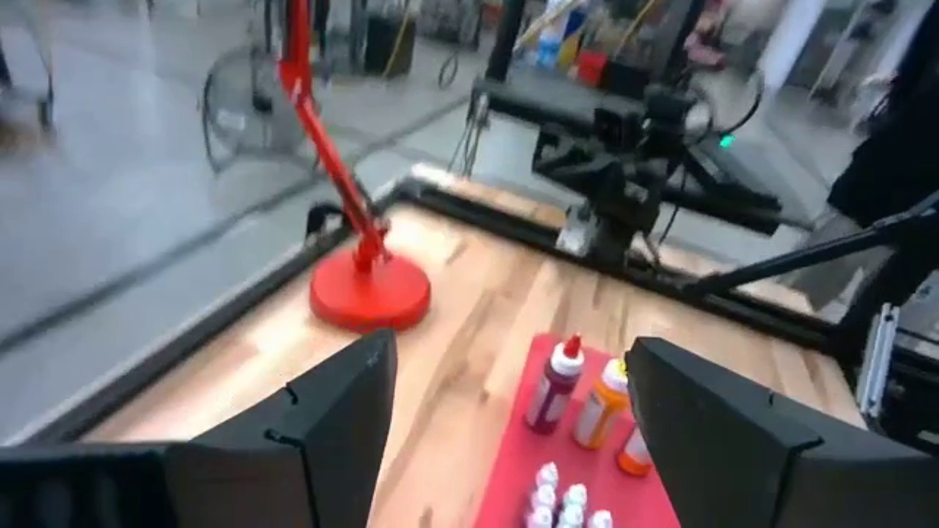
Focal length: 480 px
In the gripper frame, the vertical correction needed to align with the white cap near <614, 376> is 20.2 centimeters down.
The up/down move of the end effector in its own frame that lines it up with the red tray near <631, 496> is 31.2 centimeters down.
The sideways correction needed to align the end effector with the red tray is 14.3 centimeters to the right.
